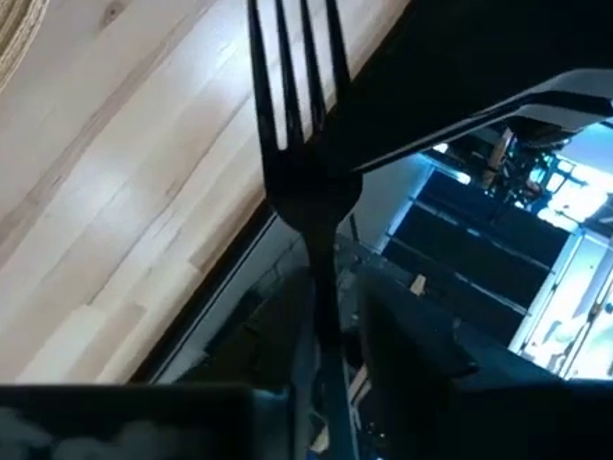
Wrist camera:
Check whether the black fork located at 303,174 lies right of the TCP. No.
